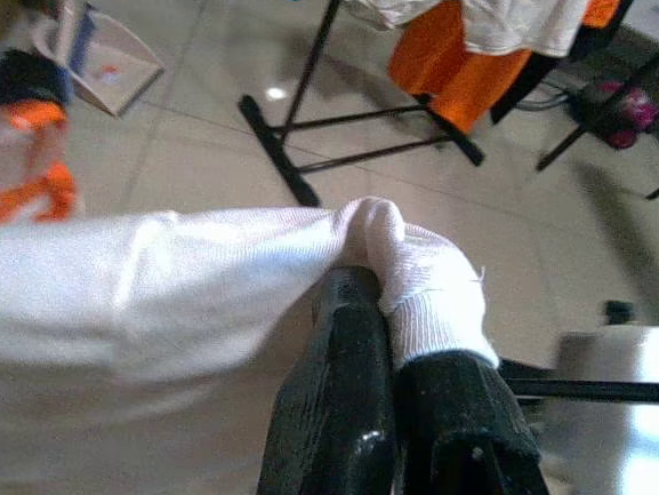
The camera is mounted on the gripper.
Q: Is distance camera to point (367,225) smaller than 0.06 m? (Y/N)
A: N
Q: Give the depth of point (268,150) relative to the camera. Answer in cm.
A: 115.2 cm
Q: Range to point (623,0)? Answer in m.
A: 1.054 m
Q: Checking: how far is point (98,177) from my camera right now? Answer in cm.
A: 98.3 cm
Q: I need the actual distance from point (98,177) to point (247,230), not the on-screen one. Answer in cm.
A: 100.2 cm
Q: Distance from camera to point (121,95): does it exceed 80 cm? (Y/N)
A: Y
